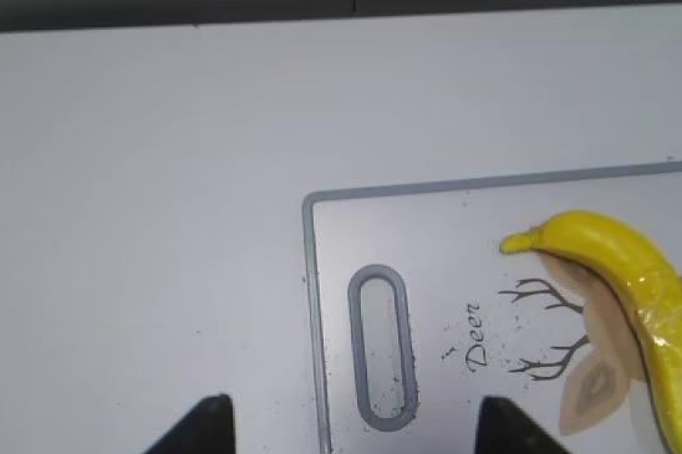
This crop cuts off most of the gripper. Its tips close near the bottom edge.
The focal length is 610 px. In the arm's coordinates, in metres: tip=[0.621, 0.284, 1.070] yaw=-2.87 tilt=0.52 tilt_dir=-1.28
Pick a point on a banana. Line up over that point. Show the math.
Banana: pixel (596, 241)
Where the gripper would land: (353, 401)
Gap right in the image ≈ 0.151 m
Gap up in the image ≈ 0.100 m
Image right, in the arm's axes = (cos(yaw), sin(yaw)) = (cos(-2.87), sin(-2.87)) = (-0.963, -0.268)
Image up, in the arm's axes = (-sin(yaw), cos(yaw)) = (0.268, -0.963)
Move = gap right × image right + gap up × image up = 0.151 × (-0.963, -0.268) + 0.100 × (0.268, -0.963) = (-0.119, -0.137) m
Target = tip + move = (0.621, 0.284) + (-0.119, -0.137) = (0.502, 0.147) m
Distance to move = √((-0.119)² + (-0.137)²) = 0.181 m
Already lined up (within 0.02 m)? 0.181 ≥ 0.02, so no
